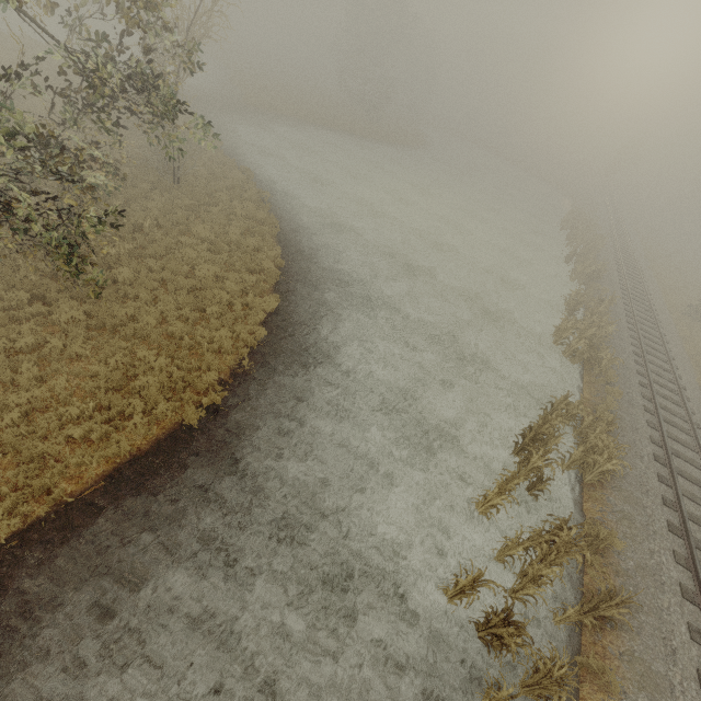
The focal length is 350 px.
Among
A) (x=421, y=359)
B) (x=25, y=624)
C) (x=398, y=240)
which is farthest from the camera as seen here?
(x=398, y=240)

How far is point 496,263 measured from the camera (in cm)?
2481

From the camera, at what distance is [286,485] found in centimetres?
894

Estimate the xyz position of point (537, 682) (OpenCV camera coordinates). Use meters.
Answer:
(3.66, 6.52, 6.87)

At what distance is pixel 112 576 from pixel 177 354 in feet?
18.5

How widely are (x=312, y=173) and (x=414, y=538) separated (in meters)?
26.0

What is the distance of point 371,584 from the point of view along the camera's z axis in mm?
7949

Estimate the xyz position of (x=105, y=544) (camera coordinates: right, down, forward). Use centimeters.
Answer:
(-487, 387, 698)

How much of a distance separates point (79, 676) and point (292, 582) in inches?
145

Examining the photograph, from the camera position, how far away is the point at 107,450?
25.6 feet

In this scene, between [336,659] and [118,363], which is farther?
[118,363]

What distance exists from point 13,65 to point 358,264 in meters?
26.5

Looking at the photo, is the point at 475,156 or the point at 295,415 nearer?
the point at 295,415

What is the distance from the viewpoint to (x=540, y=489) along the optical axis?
10.5m

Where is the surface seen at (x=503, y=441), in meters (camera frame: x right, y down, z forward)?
(5.42, 3.24, 12.43)

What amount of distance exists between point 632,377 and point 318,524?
16.6 m

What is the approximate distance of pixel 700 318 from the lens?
88.2ft

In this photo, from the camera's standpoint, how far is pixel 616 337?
1962 cm

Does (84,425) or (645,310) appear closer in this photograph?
(84,425)

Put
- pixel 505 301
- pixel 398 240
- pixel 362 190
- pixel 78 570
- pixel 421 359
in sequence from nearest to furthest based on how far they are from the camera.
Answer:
pixel 78 570
pixel 421 359
pixel 505 301
pixel 398 240
pixel 362 190

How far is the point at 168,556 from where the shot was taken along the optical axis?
7.16m

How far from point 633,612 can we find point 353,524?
7.11 m
